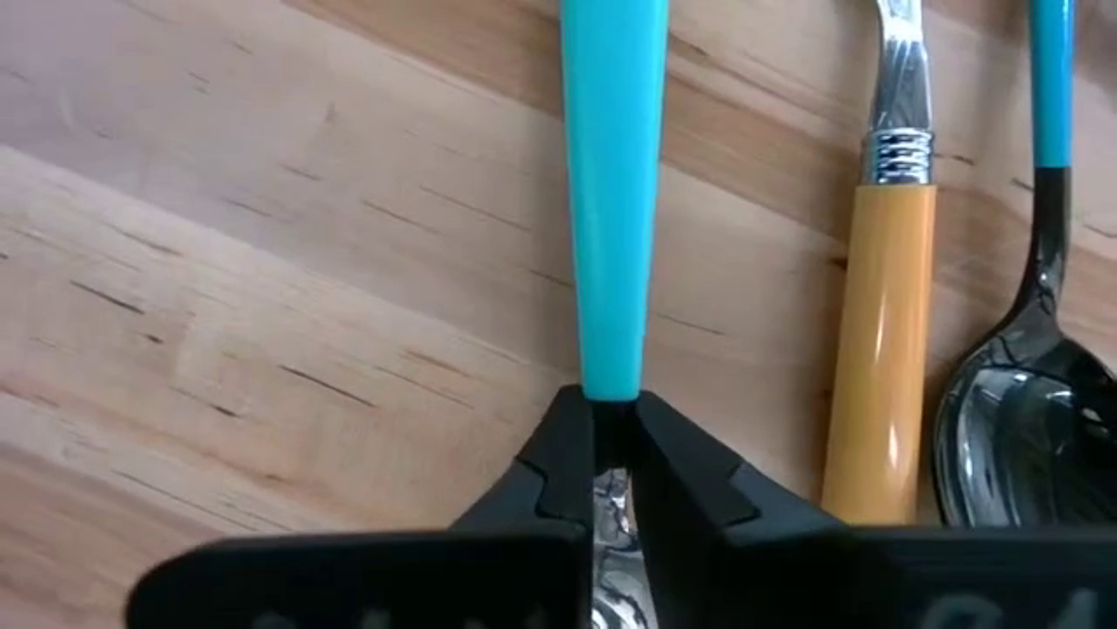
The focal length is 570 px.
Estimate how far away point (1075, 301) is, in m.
0.105
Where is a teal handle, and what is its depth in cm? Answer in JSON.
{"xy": [609, 374], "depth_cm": 9.5}
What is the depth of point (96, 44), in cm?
9.9
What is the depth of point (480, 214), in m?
0.103
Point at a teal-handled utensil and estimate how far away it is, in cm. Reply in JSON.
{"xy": [611, 175], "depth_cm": 8.3}
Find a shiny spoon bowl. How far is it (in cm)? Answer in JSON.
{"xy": [1021, 428], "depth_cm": 9.9}
